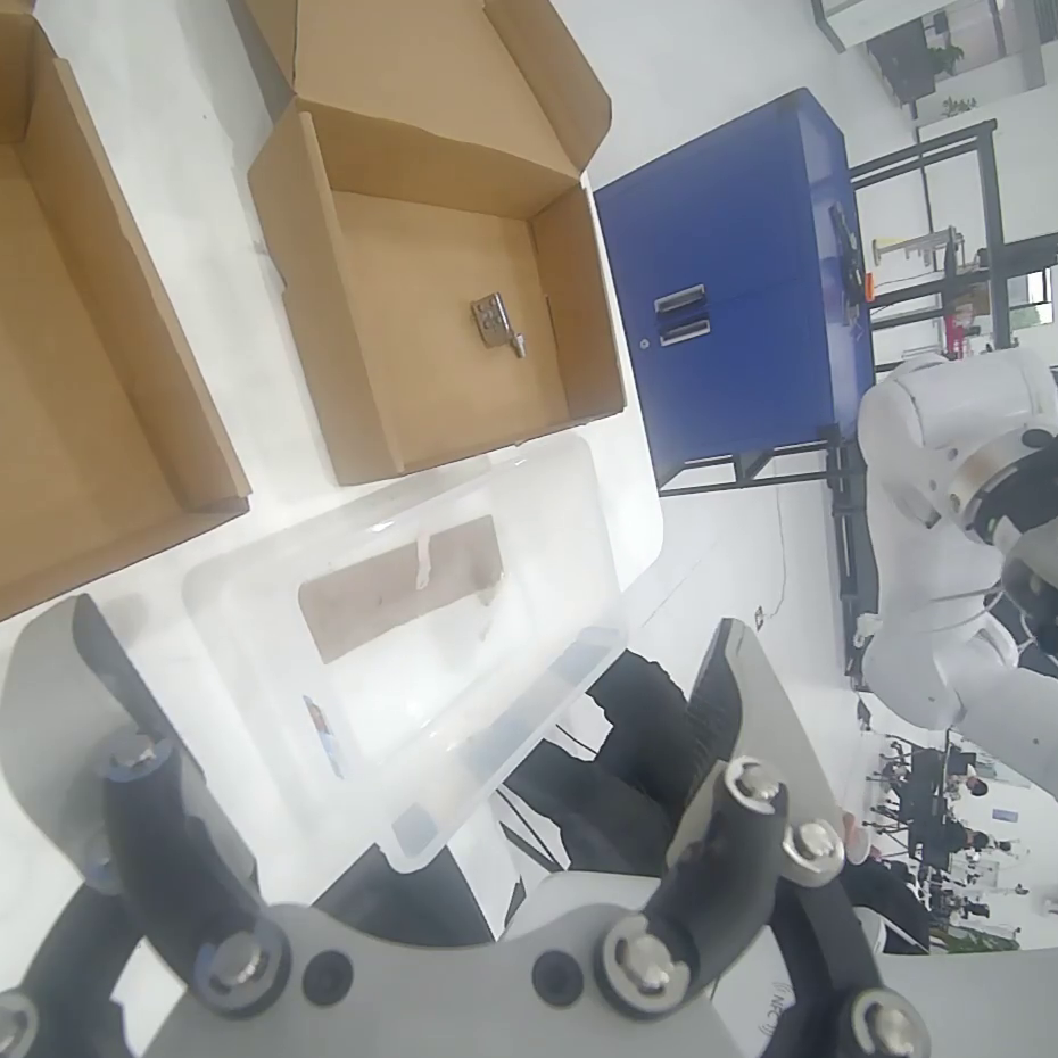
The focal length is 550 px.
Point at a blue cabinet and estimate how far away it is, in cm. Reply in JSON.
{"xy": [735, 274], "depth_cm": 107.7}
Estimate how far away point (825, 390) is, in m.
1.061
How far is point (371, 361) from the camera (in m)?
0.330
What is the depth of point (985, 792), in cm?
481.0
